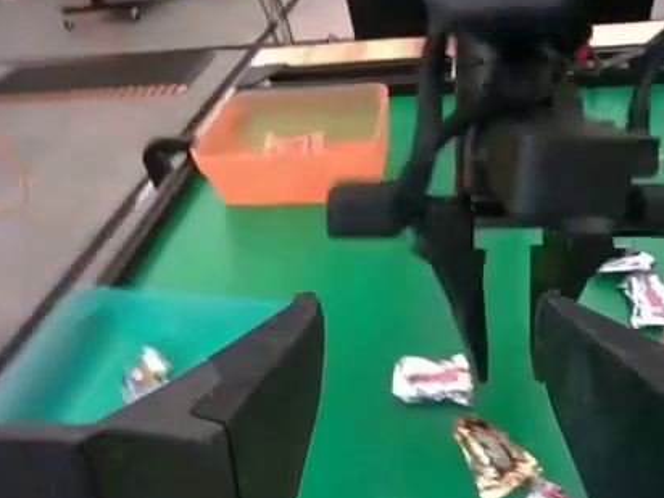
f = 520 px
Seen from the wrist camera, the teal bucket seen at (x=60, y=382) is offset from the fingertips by 24 centimeters left.
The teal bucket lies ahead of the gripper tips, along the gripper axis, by 21 centimeters.
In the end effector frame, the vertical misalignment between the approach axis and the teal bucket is 18 centimeters down.
